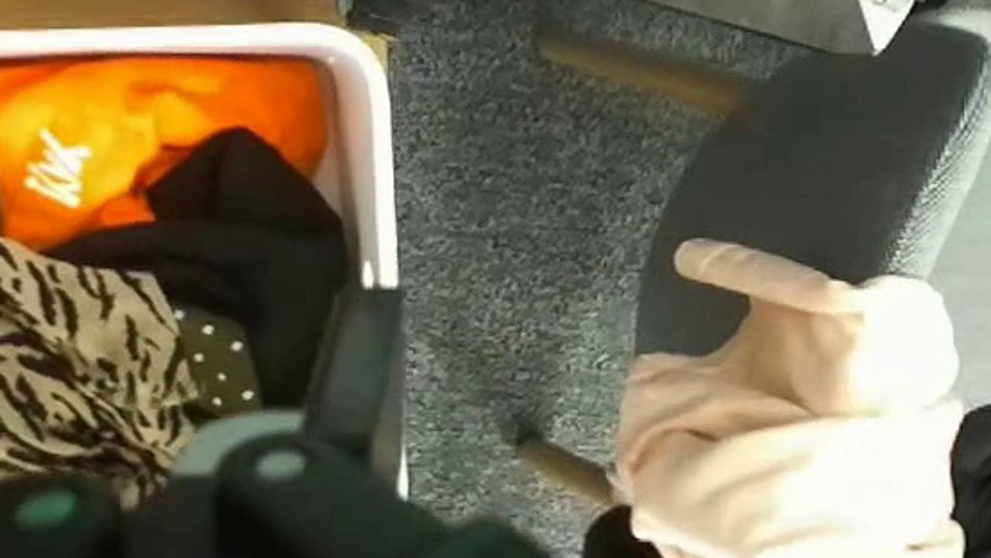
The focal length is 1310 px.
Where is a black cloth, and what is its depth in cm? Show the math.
Pixel: (240, 247)
Edges: (189, 304), (287, 163)
Span in the image = sqrt((287 - 189)^2 + (304 - 163)^2) = 172 px
Physical span: about 7.2 cm
Distance from the camera = focal length * physical span / span in the image = 1310 * 7.2 / 172 = 54.8 cm
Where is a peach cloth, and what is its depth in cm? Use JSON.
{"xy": [787, 435], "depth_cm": 50.9}
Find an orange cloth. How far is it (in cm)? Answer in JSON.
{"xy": [81, 126], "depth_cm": 55.2}
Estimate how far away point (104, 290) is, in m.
0.538
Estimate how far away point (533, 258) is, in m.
1.334
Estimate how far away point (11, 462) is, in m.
0.531
